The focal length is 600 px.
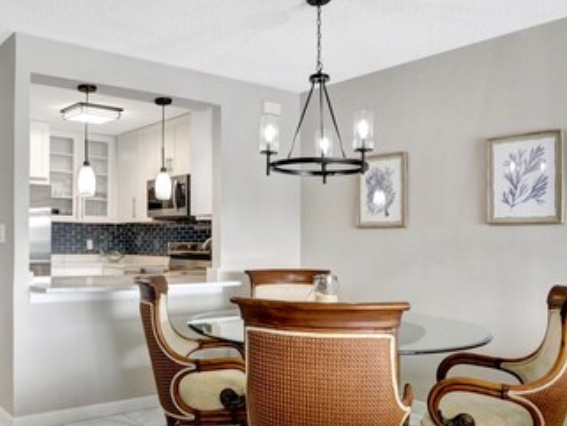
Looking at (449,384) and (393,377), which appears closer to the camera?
(393,377)

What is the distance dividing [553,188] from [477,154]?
503mm

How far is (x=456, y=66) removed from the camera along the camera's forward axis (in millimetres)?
4047

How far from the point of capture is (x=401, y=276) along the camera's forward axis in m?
4.29

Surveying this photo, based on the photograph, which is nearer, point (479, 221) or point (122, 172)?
point (479, 221)

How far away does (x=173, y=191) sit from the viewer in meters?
5.85

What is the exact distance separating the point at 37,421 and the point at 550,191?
3232 millimetres

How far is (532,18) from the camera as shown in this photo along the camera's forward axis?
3.55 metres

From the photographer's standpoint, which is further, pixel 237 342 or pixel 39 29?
pixel 39 29

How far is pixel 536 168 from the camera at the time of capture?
12.0 feet

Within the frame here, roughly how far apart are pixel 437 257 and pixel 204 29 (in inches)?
81.9

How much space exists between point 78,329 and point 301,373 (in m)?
2.11

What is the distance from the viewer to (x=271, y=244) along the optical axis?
15.7ft

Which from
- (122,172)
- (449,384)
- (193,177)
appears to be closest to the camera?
(449,384)

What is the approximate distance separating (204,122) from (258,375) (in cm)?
344

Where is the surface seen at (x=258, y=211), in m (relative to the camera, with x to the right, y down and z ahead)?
(-0.21, -0.01, 4.72)

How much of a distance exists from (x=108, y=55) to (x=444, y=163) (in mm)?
2294

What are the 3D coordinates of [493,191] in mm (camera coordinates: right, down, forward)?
(1220, -127, 3829)

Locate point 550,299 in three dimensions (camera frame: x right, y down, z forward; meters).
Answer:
(1.17, 0.39, 2.93)

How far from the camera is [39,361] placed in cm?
348

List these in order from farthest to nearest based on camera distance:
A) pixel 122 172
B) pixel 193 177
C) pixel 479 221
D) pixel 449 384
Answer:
pixel 122 172, pixel 193 177, pixel 479 221, pixel 449 384

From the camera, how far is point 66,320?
11.8 feet

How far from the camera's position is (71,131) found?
21.4 feet
